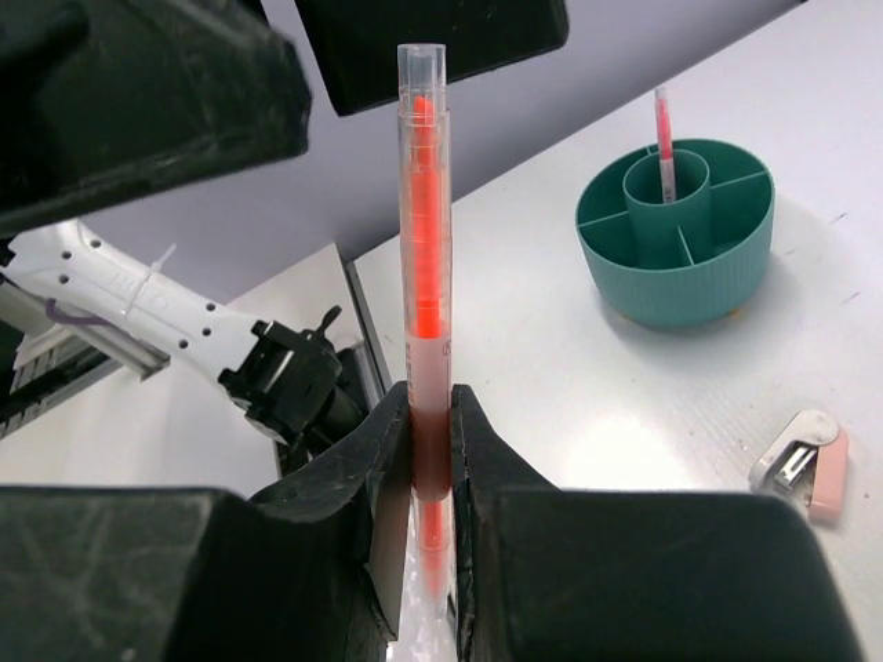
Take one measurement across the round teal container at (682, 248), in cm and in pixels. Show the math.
Actual span ~ 14.1 cm
Opposite edges: (578, 233), (770, 233)
Span in the image = 770 - 578 = 192 px
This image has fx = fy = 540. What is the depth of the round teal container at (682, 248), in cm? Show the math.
Depth = focal length * actual span / span in the image = 540 * 14.1 / 192 = 39.7 cm
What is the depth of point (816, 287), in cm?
44.0
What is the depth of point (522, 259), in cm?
58.7
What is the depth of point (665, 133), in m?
0.412
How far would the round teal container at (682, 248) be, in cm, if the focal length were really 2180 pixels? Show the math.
Depth = focal length * actual span / span in the image = 2180 * 14.1 / 192 = 160.1 cm
